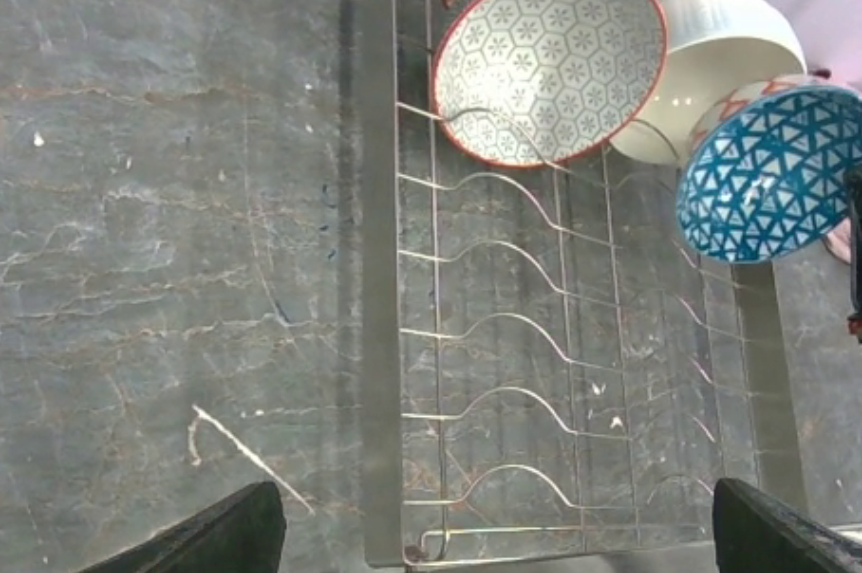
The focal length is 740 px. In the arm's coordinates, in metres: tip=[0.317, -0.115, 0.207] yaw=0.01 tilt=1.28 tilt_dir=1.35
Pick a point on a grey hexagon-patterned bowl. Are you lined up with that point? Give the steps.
Grey hexagon-patterned bowl: at (551, 54)
Where the gripper would land if it went straight down: (201, 570)
Offset right in the image ≈ 0.128 m
Offset up in the image ≈ 0.274 m
Image right, in the arm's axes = (cos(yaw), sin(yaw)) = (cos(0.01), sin(0.01)) = (1.000, 0.010)
Image up, in the arm's axes = (-sin(yaw), cos(yaw)) = (-0.010, 1.000)
Move = offset right × image right + offset up × image up = 0.128 × (1.000, 0.010) + 0.274 × (-0.010, 1.000) = (0.125, 0.275) m
Target = tip + move = (0.317, -0.115) + (0.125, 0.275) = (0.442, 0.160) m
Length of the move = √(0.125² + 0.275²) = 0.302 m
Lined up (within 0.02 m)? 0.302 ≥ 0.02, so no
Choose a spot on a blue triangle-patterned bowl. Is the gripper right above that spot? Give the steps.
Blue triangle-patterned bowl: at (762, 192)
Where the gripper would land if it went straight down: (201, 570)
Offset right in the image ≈ 0.249 m
Offset up in the image ≈ 0.215 m
Image right, in the arm's axes = (cos(yaw), sin(yaw)) = (cos(0.01), sin(0.01)) = (1.000, 0.010)
Image up, in the arm's axes = (-sin(yaw), cos(yaw)) = (-0.010, 1.000)
Move = offset right × image right + offset up × image up = 0.249 × (1.000, 0.010) + 0.215 × (-0.010, 1.000) = (0.247, 0.217) m
Target = tip + move = (0.317, -0.115) + (0.247, 0.217) = (0.564, 0.102) m
Length of the move = √(0.247² + 0.217²) = 0.329 m
Lined up (within 0.02 m)? 0.329 ≥ 0.02, so no
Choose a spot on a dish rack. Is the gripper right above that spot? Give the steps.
Dish rack: at (572, 372)
Where the gripper would land if it went straight down: (201, 570)
Offset right in the image ≈ 0.203 m
Offset up in the image ≈ 0.129 m
Image right, in the arm's axes = (cos(yaw), sin(yaw)) = (cos(0.01), sin(0.01)) = (1.000, 0.010)
Image up, in the arm's axes = (-sin(yaw), cos(yaw)) = (-0.010, 1.000)
Move = offset right × image right + offset up × image up = 0.203 × (1.000, 0.010) + 0.129 × (-0.010, 1.000) = (0.202, 0.131) m
Target = tip + move = (0.317, -0.115) + (0.202, 0.131) = (0.519, 0.016) m
Length of the move = √(0.202² + 0.131²) = 0.241 m
Lined up (within 0.02 m)? 0.241 ≥ 0.02, so no
